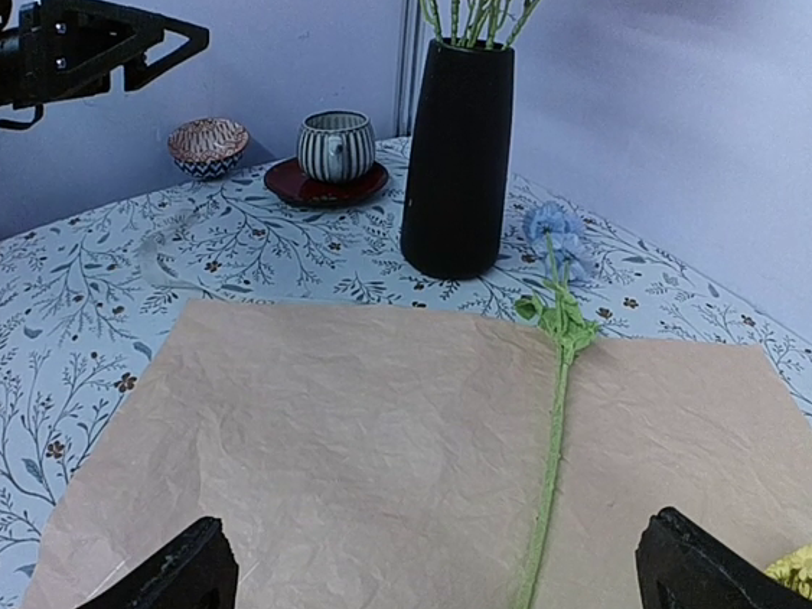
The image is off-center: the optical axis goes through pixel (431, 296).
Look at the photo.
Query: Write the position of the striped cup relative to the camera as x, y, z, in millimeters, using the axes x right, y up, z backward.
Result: (-107, 169, -539)
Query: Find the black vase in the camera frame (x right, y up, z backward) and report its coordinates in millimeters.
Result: (26, 127, -385)
